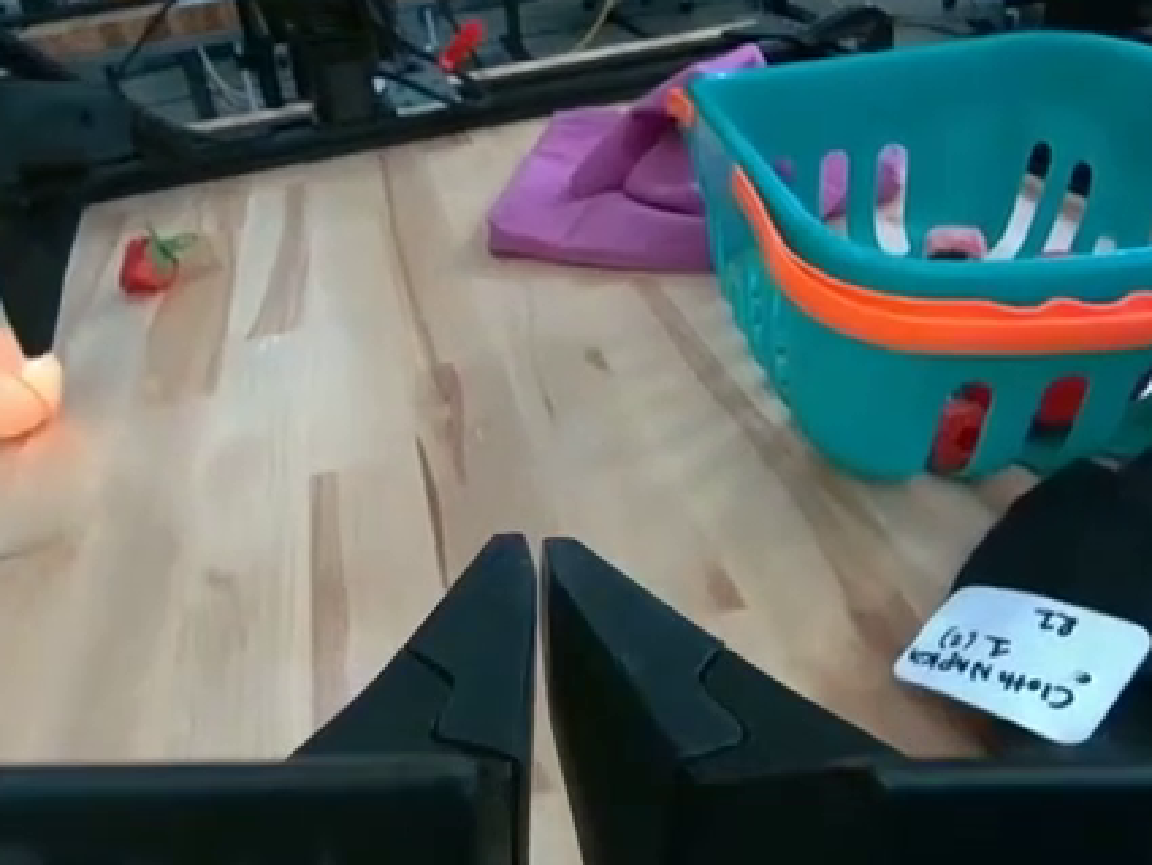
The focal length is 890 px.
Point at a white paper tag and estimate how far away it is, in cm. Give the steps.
Location: (1023, 654)
Edges: (932, 618), (1121, 693)
Apparent span = √((1121 − 932)² + (693 − 618)²) = 203 px
True span ≈ 4.7 cm
Distance = focal length × true span ÷ apparent span = 890 × 4.7 ÷ 203 = 20.6 cm
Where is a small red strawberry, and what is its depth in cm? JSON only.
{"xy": [147, 272], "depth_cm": 51.9}
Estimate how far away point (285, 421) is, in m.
0.39
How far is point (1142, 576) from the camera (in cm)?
21.7
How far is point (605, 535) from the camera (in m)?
0.30
